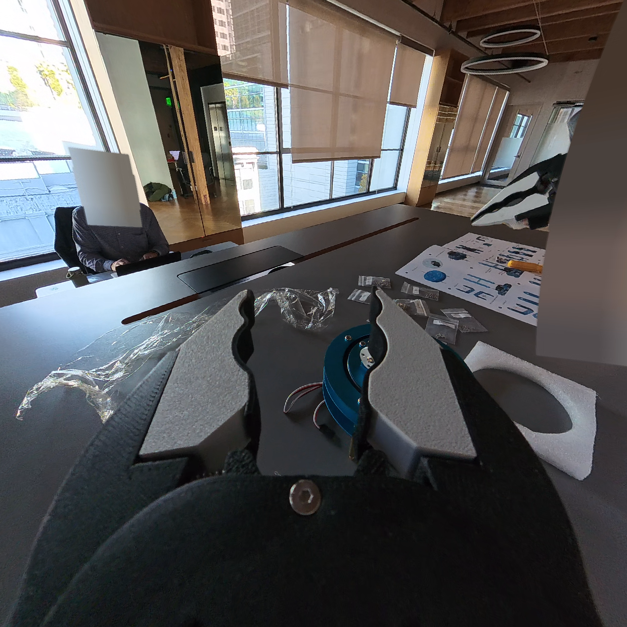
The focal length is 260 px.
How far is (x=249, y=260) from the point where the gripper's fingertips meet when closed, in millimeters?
465

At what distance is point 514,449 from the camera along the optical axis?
61mm

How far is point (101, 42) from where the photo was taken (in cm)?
184.9

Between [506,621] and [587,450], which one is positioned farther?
[587,450]

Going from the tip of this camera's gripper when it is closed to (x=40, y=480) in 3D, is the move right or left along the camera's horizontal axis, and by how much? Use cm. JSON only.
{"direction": "left", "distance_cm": 21.6}

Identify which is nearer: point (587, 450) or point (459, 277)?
point (587, 450)

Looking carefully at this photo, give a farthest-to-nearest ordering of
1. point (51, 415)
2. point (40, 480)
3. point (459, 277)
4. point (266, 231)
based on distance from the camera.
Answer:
1. point (266, 231)
2. point (459, 277)
3. point (51, 415)
4. point (40, 480)

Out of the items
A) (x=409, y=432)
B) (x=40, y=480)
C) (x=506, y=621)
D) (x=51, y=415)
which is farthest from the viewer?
(x=51, y=415)

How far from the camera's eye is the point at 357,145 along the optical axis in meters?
4.684

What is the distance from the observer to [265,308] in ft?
1.372

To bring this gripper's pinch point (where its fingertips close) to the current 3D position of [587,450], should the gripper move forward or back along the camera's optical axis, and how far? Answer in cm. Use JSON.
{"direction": "forward", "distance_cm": 7.5}

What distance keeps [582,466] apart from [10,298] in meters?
3.557

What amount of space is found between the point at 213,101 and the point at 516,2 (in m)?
5.211

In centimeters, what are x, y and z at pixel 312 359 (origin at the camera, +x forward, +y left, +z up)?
(33.0, 0.1, -5.8)

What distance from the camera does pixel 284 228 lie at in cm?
414.5

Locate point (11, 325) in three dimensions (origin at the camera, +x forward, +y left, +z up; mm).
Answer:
(371, 426, -17)

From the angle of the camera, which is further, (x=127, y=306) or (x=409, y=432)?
(x=127, y=306)

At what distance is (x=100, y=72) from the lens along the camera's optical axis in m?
2.007

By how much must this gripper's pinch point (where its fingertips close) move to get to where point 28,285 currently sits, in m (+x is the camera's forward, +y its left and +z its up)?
(2.200, 2.551, 0.232)

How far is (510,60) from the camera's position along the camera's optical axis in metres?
4.175

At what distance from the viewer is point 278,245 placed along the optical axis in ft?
2.170

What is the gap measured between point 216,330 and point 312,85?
4.693 meters

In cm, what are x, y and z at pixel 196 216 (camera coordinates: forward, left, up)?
(279.4, 124.7, 103.2)

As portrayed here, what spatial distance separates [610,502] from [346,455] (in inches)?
8.07

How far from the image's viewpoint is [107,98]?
2112 mm

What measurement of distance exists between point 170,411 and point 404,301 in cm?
41.8

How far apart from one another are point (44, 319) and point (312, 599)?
0.523 metres
